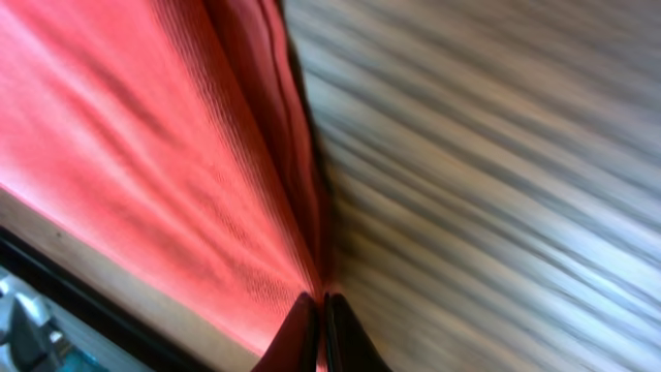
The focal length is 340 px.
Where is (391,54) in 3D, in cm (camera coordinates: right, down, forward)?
(1.3, -2.6, 6.6)

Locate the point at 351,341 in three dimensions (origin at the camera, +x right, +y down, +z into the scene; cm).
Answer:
(0.5, 3.0, 6.4)

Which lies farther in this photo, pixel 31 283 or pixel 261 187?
pixel 31 283

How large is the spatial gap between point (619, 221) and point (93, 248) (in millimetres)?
204

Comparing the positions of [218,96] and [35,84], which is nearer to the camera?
[218,96]

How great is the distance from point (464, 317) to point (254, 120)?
80mm

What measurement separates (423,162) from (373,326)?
6.6 centimetres

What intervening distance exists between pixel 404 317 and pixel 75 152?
131mm

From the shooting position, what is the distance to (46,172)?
13.9 centimetres

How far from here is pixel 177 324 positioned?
183 millimetres

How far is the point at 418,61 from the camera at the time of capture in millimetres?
64

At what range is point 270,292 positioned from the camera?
0.370ft

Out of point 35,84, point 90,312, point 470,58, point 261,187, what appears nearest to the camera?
point 470,58

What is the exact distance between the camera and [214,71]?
78 millimetres

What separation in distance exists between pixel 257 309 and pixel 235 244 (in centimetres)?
2.9

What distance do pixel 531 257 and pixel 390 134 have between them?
0.142ft

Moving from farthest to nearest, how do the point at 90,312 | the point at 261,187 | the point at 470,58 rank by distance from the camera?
the point at 90,312, the point at 261,187, the point at 470,58

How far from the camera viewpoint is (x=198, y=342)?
184 millimetres

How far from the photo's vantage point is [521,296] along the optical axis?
0.274 ft

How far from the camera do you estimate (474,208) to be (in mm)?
76

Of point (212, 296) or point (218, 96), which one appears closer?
point (218, 96)

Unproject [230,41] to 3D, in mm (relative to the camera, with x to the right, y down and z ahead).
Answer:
(-22, -32, 76)

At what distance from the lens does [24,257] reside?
21.6cm
